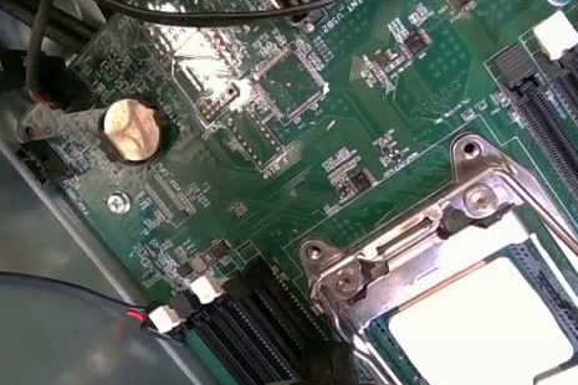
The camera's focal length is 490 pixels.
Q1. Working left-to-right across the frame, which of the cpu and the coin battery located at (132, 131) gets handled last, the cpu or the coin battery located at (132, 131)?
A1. the cpu

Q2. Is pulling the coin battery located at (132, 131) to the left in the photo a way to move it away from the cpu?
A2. yes

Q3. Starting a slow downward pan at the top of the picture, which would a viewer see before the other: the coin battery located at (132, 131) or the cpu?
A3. the coin battery

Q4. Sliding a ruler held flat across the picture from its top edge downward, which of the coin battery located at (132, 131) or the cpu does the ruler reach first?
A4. the coin battery

